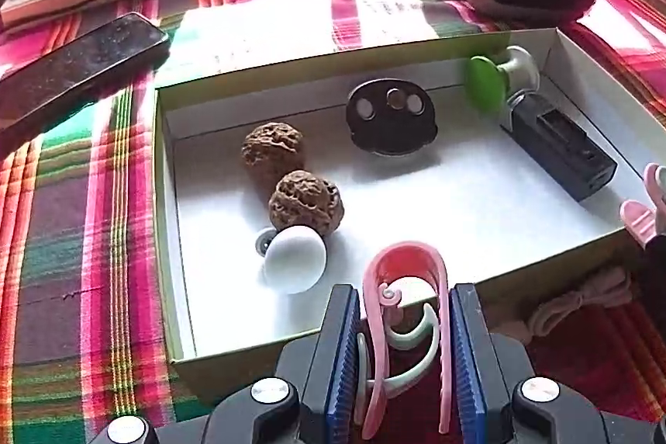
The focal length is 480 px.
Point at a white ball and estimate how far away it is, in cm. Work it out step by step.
Position in the image: (295, 261)
Edges: (263, 259), (326, 259)
Size in the image = 326 - 263 = 63 px
Real size: about 2.3 cm
Depth = focal length * real size / size in the image = 480 * 2.3 / 63 = 17.5 cm
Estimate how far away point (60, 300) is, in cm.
16.4
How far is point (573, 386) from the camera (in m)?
0.163
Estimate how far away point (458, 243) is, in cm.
20.4
